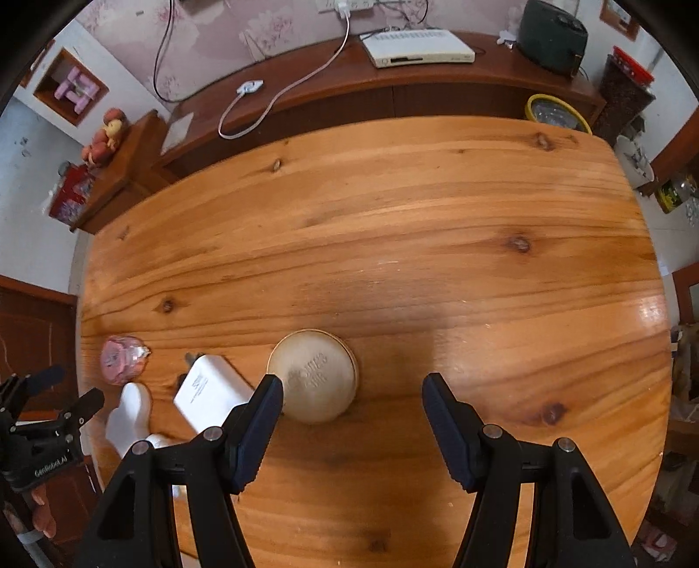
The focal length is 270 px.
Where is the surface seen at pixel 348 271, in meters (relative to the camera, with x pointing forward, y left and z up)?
(0.164, 0.003, 0.023)

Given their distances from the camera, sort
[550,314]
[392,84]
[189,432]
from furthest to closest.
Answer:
[392,84] → [189,432] → [550,314]

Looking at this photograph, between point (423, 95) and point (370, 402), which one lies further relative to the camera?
point (423, 95)

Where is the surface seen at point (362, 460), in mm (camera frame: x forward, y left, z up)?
(145, -6, -91)

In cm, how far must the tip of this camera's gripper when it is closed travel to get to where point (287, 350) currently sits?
4.3

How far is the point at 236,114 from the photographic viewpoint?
23.93 inches

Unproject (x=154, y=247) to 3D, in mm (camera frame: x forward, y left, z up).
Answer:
(201, 189, 58)

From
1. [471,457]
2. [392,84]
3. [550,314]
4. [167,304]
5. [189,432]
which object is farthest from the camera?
[392,84]

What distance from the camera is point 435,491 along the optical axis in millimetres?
134

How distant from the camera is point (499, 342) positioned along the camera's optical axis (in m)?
0.142

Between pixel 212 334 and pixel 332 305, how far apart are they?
0.092 metres

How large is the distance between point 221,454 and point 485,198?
0.649 feet

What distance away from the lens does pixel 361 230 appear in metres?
0.167

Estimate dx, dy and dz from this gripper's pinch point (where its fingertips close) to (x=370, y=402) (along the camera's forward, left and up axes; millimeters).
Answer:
(21, -9, -18)

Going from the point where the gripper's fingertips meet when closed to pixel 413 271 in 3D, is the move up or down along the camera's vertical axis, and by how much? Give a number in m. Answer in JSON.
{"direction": "up", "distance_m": 0.059}

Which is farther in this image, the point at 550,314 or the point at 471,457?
the point at 550,314

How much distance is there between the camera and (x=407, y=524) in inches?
5.19

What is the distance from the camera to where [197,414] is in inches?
5.43

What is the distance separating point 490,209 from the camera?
0.508 ft

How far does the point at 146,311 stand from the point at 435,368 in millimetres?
240

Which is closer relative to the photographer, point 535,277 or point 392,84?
point 535,277

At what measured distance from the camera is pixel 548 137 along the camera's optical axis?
154 mm

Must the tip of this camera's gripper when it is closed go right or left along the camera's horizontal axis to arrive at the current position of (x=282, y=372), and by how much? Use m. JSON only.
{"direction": "left", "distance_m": 0.040}

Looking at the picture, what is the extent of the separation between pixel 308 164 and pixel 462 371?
18.0 cm

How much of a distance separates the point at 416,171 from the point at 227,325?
6.71 inches

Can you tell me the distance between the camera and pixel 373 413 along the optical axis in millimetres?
149

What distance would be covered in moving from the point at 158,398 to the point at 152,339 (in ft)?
0.168
